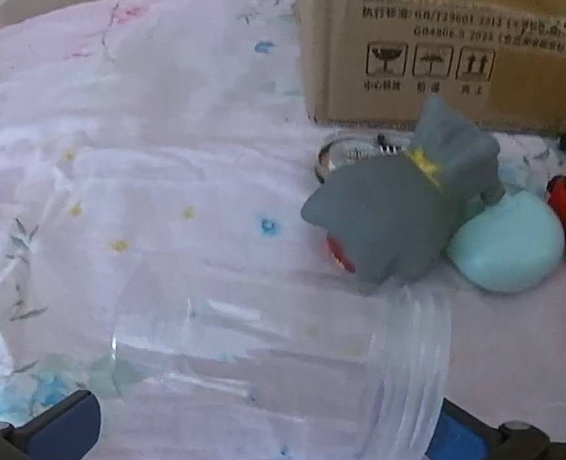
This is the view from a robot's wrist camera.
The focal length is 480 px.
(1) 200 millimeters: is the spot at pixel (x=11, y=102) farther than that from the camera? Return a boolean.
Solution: True
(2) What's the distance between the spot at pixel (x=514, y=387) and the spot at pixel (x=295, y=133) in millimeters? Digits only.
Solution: 167
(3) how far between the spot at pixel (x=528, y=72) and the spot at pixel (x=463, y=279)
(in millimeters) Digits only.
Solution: 127
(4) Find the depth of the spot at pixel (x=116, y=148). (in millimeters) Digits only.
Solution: 246
